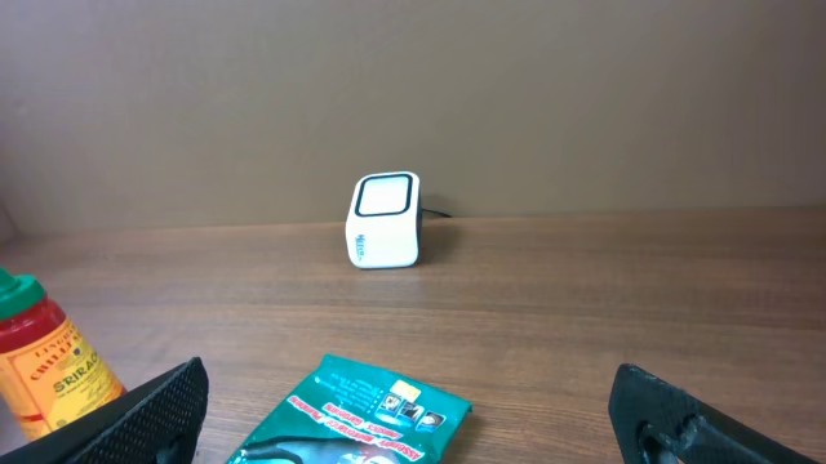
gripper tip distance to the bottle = 294 millimeters
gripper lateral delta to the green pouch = 37 millimeters left
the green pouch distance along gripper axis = 146 millimeters
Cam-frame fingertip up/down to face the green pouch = down
